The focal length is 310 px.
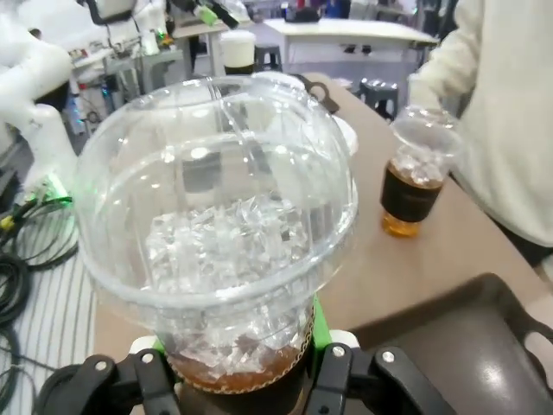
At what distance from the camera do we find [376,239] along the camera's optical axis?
1.343 feet

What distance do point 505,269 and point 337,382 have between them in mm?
410

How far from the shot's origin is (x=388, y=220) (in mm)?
406

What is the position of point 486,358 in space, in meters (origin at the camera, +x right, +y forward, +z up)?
(0.231, 0.266, -0.159)

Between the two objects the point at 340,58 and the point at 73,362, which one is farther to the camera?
the point at 340,58

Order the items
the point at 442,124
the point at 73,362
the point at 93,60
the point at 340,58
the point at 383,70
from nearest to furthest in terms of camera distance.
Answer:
the point at 442,124, the point at 73,362, the point at 93,60, the point at 383,70, the point at 340,58

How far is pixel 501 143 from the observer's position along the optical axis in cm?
43.7

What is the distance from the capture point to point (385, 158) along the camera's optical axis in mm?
558

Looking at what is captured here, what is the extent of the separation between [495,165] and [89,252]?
597 millimetres

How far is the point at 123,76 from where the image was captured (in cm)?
203.6

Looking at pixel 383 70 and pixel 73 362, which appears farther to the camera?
pixel 383 70

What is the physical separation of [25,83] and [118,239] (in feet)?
2.479

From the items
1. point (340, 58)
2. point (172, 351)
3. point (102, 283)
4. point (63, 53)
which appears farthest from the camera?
point (340, 58)

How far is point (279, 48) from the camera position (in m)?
3.172

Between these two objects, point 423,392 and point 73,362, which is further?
point 73,362

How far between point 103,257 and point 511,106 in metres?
0.576

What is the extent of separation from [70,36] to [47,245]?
6.150 ft

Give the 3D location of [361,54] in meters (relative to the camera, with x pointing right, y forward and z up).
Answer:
(1.317, 4.334, 2.508)

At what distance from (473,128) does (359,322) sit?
0.435m

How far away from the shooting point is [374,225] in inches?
16.89

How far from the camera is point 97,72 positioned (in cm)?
219.9

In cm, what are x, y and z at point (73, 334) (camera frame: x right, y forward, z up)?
(-36.1, 44.5, -21.2)

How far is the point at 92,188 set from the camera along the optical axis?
0.254 feet
